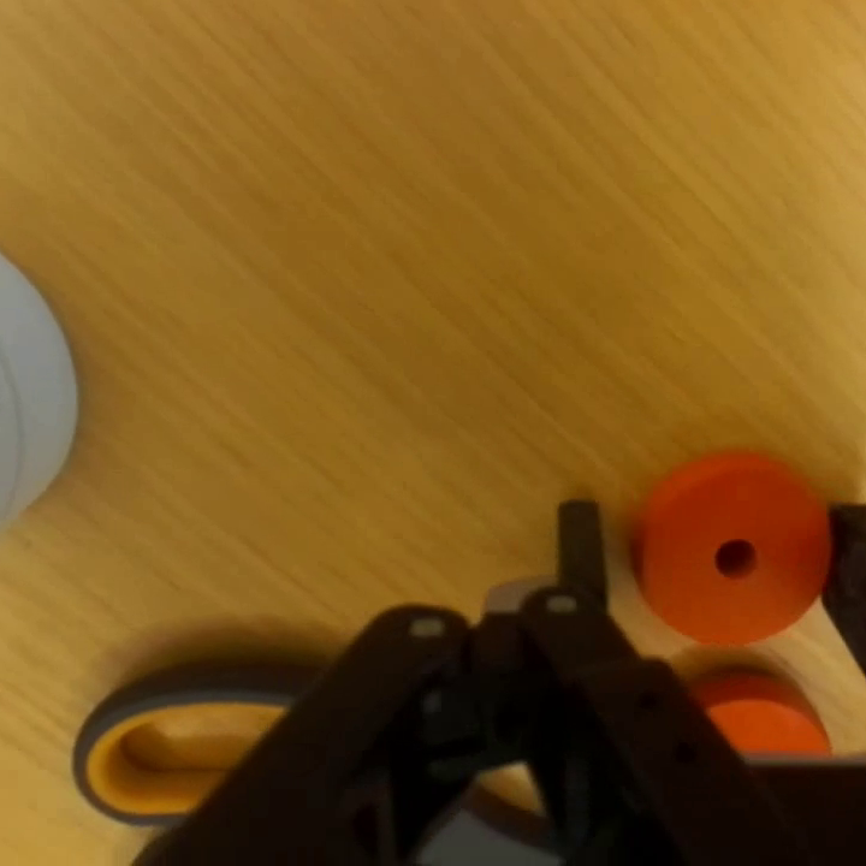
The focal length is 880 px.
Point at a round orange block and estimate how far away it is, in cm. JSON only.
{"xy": [730, 543], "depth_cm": 16.5}
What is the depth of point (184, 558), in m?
0.166
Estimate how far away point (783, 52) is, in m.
0.144
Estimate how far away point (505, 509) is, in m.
0.165
